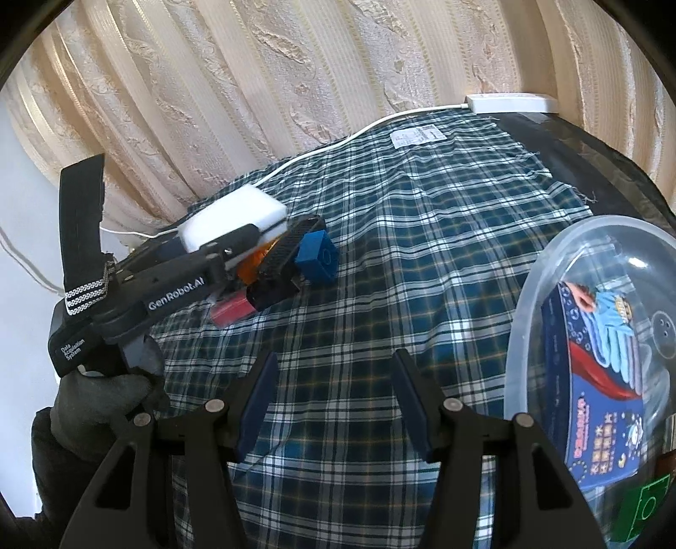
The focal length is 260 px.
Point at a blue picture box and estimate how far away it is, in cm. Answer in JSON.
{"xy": [317, 254], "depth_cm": 19.1}
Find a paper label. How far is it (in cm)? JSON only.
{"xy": [426, 134], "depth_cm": 32.1}
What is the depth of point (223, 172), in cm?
48.6
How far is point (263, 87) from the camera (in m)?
0.342
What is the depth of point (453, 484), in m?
0.044
